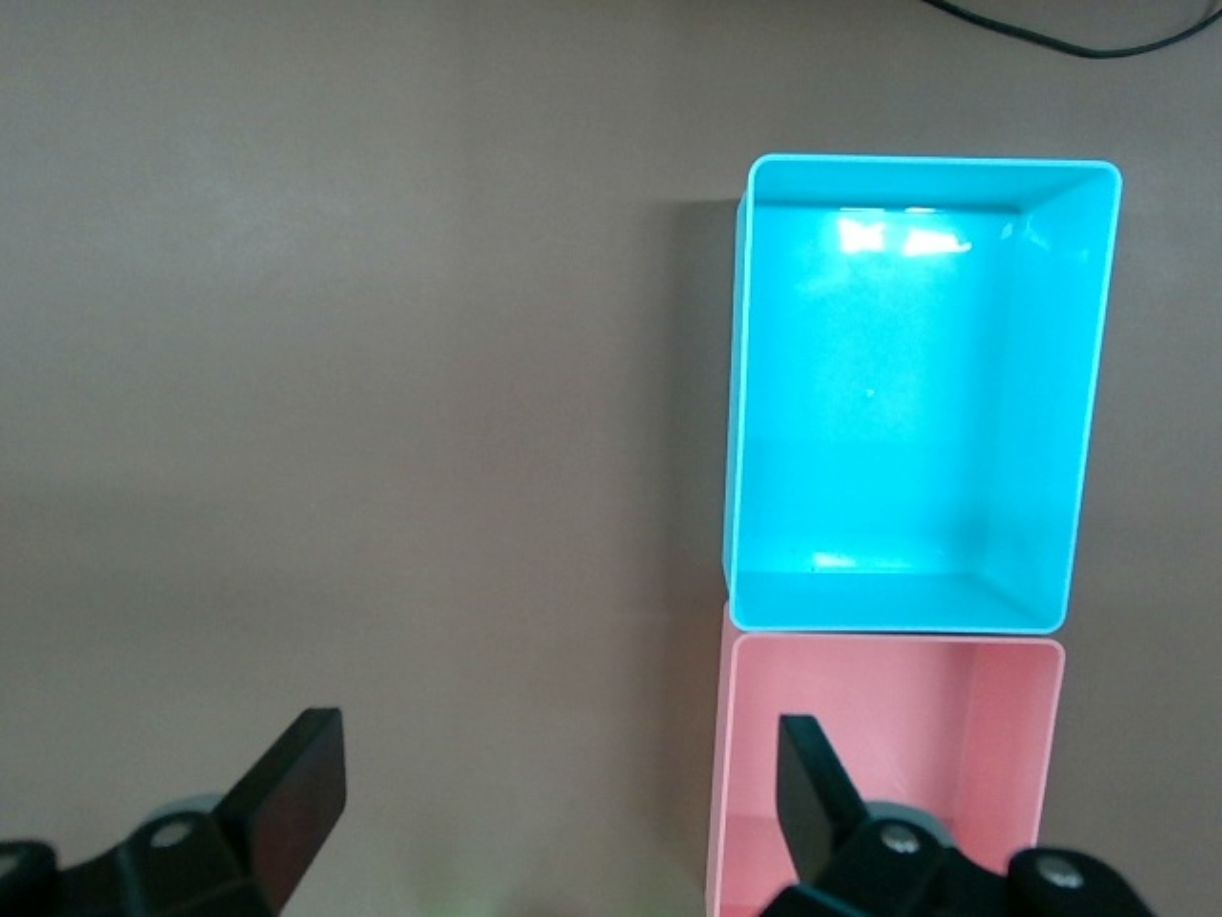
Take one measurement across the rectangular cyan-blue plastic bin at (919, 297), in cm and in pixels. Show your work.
Physical size ≈ 32.1 cm
Opposite edges: (911, 628), (930, 159)
Apparent size = √((930 − 911)² + (628 − 159)²) = 469 px
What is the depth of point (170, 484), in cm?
60.4
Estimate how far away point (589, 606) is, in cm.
62.2
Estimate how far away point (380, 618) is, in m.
0.623
